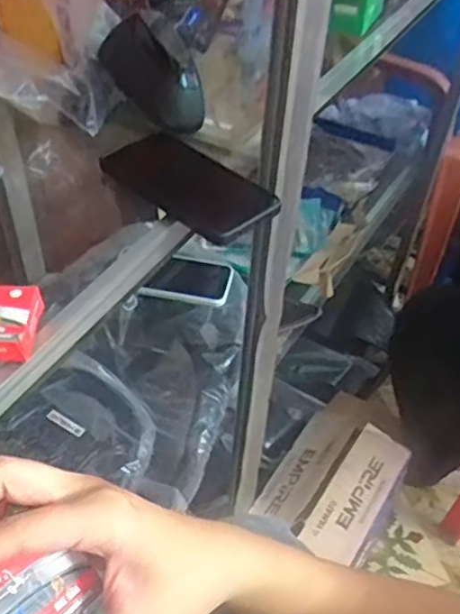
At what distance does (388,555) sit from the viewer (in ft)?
3.858

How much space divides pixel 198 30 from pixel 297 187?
24.0cm

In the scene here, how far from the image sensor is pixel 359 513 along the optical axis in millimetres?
1026

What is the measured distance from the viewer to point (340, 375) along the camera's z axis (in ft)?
4.377

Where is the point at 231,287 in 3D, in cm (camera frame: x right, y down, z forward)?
(0.1, -2.3, 89.9)

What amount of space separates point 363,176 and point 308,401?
450mm

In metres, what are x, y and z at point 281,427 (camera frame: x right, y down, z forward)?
(0.099, 0.235, 1.205)

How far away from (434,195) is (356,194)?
36.9 cm

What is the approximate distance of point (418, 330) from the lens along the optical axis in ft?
3.629

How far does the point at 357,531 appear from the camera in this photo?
1003 millimetres

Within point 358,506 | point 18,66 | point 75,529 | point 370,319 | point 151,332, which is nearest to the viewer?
point 75,529

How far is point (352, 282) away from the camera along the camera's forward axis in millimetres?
1395

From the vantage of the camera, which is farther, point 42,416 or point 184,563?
point 42,416

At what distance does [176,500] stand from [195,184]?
1.183ft

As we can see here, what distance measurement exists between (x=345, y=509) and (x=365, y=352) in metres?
0.508

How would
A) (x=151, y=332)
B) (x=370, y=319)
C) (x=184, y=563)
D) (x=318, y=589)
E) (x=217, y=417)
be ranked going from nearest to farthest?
1. (x=184, y=563)
2. (x=318, y=589)
3. (x=217, y=417)
4. (x=151, y=332)
5. (x=370, y=319)

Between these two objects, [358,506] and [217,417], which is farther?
[358,506]

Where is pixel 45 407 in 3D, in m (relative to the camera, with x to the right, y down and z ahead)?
(-0.222, 0.122, 0.741)

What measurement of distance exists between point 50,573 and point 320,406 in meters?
1.057

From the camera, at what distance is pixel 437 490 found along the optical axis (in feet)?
4.179

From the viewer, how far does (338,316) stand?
142.0cm

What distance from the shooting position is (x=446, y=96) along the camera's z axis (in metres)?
1.374

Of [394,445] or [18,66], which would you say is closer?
[18,66]
